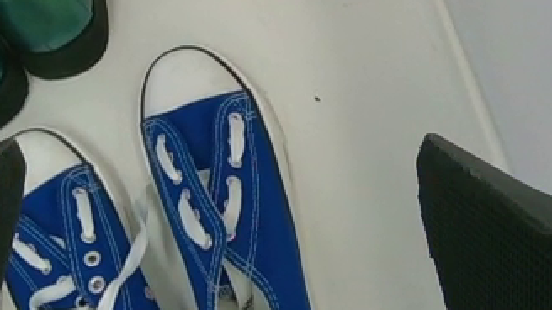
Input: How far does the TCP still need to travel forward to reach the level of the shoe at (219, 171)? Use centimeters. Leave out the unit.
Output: 12.6
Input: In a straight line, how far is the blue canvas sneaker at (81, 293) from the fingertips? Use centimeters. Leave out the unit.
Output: 26.0
